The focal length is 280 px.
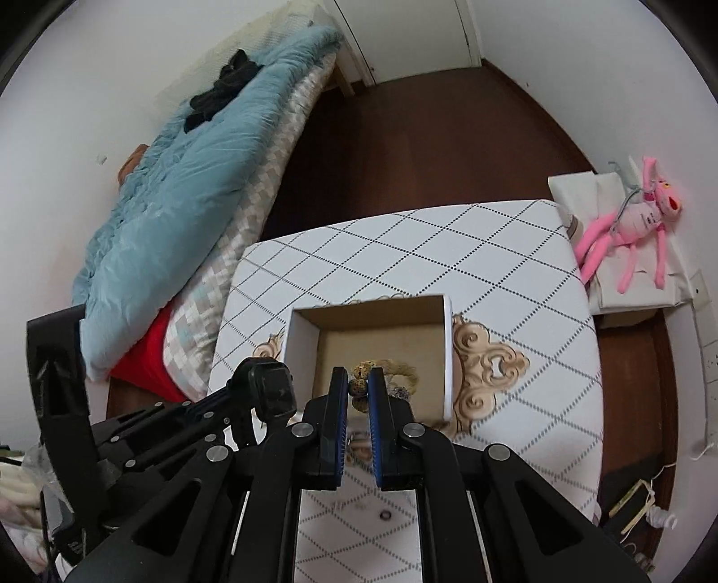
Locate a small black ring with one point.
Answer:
[384, 515]

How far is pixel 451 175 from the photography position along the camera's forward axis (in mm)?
974

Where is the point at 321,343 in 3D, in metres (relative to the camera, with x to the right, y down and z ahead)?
(-0.047, 0.050, 0.361)

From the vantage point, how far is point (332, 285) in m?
0.40

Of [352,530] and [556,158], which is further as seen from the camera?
[556,158]

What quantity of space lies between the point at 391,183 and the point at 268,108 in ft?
1.92

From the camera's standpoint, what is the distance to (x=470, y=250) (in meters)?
0.34

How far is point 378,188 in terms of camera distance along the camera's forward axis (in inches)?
42.50

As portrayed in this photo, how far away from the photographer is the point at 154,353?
428mm

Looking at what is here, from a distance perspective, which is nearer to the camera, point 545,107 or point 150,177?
point 545,107

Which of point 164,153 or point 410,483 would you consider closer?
point 410,483

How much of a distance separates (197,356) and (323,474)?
0.48 meters

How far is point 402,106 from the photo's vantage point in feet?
4.36

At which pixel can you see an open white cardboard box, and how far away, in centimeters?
(300, 337), 32.8 centimeters

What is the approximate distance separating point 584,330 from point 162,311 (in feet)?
2.26

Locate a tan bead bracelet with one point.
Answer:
(397, 369)

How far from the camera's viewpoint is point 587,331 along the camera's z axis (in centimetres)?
23.8

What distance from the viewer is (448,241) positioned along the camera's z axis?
0.36m

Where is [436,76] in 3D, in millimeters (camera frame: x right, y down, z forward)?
(574, -1635, 1409)

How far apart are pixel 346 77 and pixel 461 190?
1.47m
